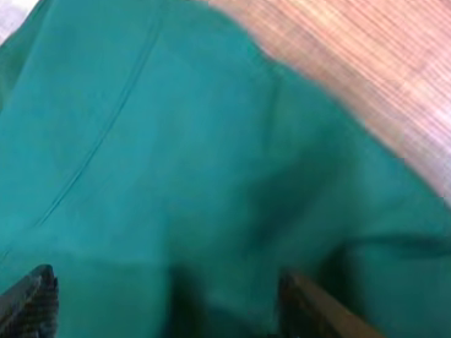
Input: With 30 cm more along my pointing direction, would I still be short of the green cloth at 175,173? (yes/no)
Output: No
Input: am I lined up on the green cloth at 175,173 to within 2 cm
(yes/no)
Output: No
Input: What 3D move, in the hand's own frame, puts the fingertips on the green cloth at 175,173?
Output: Right by 0.4 cm, down by 3.8 cm and forward by 11.8 cm
